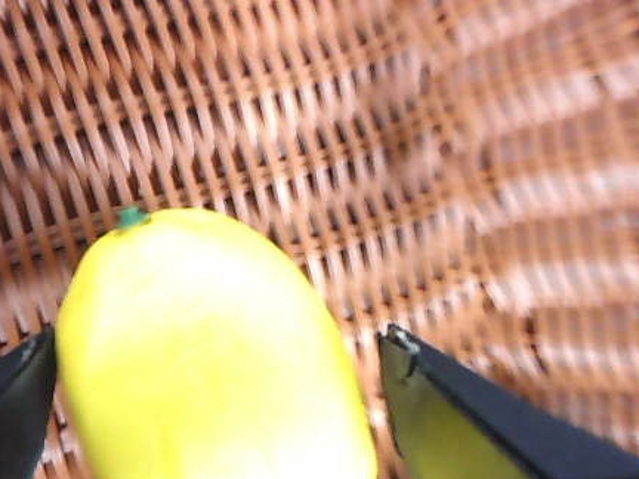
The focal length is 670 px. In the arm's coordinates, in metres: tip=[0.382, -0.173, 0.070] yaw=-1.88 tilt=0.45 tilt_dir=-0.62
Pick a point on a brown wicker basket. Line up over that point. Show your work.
Brown wicker basket: at (255, 51)
Where the gripper would land: (198, 343)
Offset right in the picture ≈ 0.016 m
Offset up in the picture ≈ 0.076 m
Picture right, in the arm's axes = (cos(yaw), sin(yaw)) = (cos(-1.88), sin(-1.88)) = (-0.304, -0.953)
Picture up, in the arm's axes = (-sin(yaw), cos(yaw)) = (0.953, -0.304)
Move = offset right × picture right + offset up × picture up = 0.016 × (-0.304, -0.953) + 0.076 × (0.953, -0.304) = (0.068, -0.038) m
Goal = tip + move = (0.382, -0.173) + (0.068, -0.038) = (0.450, -0.211) m
Length of the move = √(0.068² + (-0.038)²) = 0.078 m
Already lined up (within 0.02 m)? 0.078 ≥ 0.02, so no
